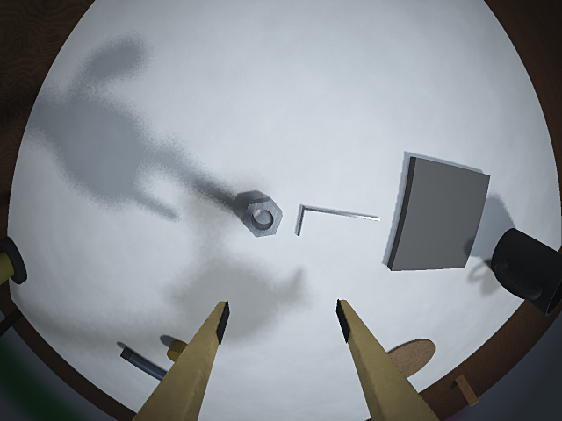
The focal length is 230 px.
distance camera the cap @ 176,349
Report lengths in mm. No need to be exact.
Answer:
About 210 millimetres.
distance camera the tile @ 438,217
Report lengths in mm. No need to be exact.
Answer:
About 169 millimetres.
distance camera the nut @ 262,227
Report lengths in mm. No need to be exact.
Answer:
About 173 millimetres.
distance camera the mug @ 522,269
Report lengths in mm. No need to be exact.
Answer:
About 143 millimetres.
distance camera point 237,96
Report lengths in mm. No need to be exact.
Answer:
About 152 millimetres.
